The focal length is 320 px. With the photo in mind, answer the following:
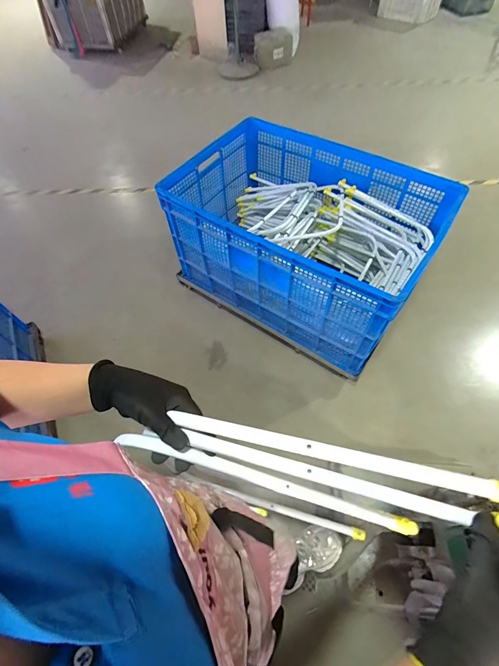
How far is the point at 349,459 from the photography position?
35.0 cm

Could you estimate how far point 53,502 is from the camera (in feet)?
0.629

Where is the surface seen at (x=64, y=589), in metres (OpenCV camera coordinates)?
(-0.094, 0.131, 0.165)

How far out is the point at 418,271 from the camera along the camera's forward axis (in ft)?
3.404

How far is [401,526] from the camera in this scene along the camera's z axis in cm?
46.4

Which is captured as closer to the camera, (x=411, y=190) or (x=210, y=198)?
(x=411, y=190)

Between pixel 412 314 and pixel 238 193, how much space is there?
44.63 inches

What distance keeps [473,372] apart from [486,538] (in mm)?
1384

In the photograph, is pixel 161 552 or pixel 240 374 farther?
pixel 240 374

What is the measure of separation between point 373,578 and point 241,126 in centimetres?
190.3

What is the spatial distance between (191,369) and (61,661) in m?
1.458

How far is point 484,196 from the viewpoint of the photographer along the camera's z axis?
2.254 m

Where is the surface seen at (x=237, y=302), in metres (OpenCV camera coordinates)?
(-0.063, -0.157, 1.675)

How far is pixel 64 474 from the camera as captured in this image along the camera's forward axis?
212 mm

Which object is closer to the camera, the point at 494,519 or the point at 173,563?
the point at 173,563

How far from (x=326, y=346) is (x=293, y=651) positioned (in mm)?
1086

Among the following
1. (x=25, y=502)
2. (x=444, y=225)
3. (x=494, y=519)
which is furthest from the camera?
(x=444, y=225)

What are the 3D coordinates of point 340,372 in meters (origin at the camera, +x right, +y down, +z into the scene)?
(0.426, 0.185, 1.514)

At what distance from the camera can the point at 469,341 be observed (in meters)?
1.546

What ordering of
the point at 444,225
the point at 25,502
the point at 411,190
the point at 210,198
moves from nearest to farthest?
the point at 25,502 < the point at 444,225 < the point at 411,190 < the point at 210,198

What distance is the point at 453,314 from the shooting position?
1.599m

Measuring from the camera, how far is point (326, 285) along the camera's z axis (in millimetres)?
1118

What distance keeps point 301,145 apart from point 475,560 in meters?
1.613
